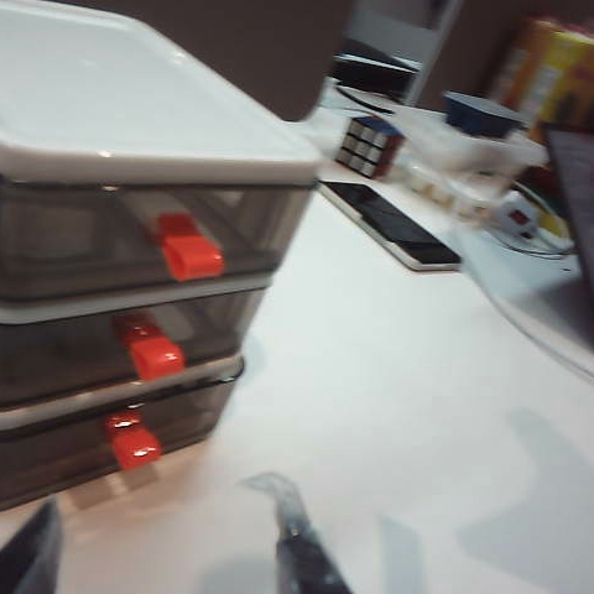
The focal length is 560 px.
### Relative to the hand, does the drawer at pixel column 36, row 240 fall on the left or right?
Left, judging by the image.

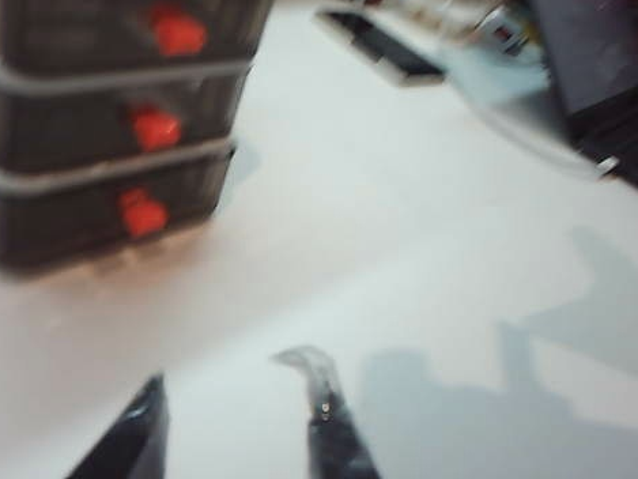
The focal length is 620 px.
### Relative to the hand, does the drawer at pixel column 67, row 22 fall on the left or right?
Left, judging by the image.

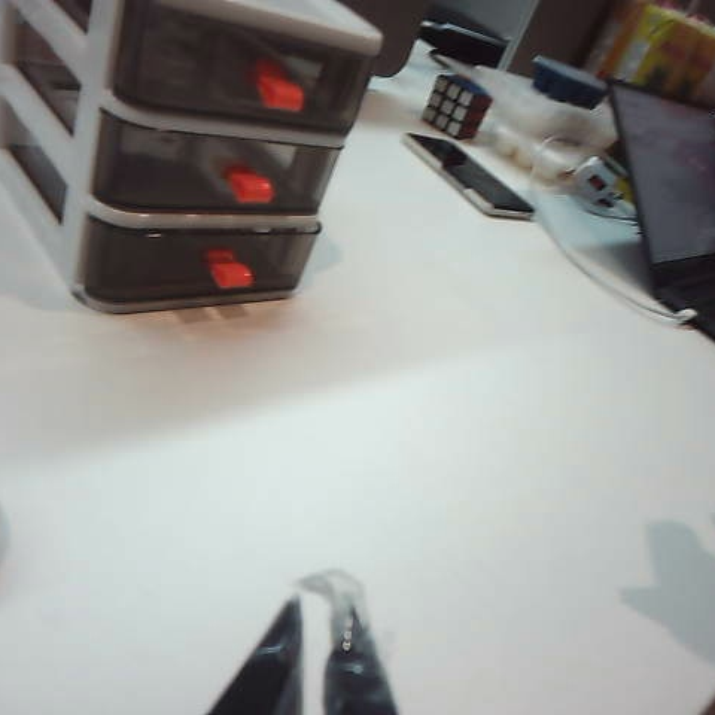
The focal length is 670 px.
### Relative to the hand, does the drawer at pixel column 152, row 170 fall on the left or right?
Left, judging by the image.

